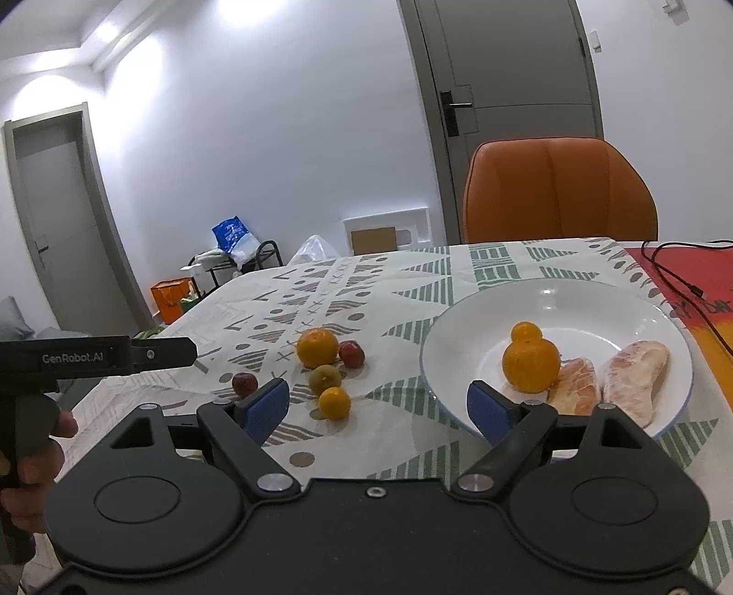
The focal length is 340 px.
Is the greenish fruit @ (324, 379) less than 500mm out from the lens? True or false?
True.
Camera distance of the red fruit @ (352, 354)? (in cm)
30.5
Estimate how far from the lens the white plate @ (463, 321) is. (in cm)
29.1
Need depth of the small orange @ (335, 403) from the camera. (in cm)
24.9
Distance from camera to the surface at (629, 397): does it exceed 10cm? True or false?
True.
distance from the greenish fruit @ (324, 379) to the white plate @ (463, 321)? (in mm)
128
